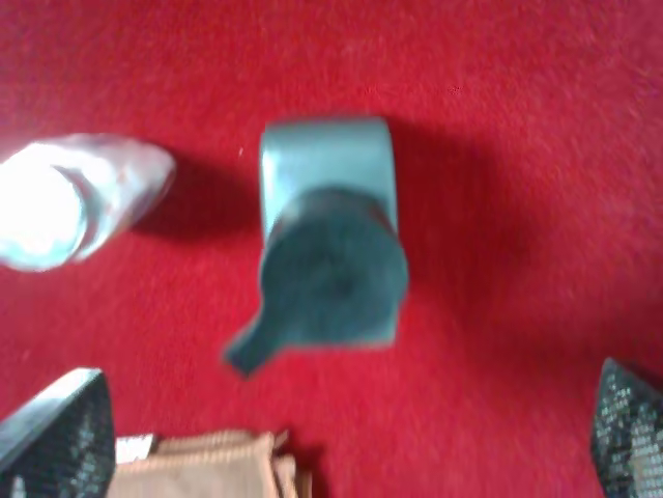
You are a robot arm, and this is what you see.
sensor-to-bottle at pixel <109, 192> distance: 195 mm
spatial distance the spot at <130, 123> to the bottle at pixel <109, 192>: 68 mm
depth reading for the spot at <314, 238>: 133 mm
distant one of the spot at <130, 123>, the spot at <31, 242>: the spot at <130, 123>
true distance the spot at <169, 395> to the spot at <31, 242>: 128 mm
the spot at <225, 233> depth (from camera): 268 mm
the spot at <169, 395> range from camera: 289 mm
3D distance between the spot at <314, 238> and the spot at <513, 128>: 154 mm
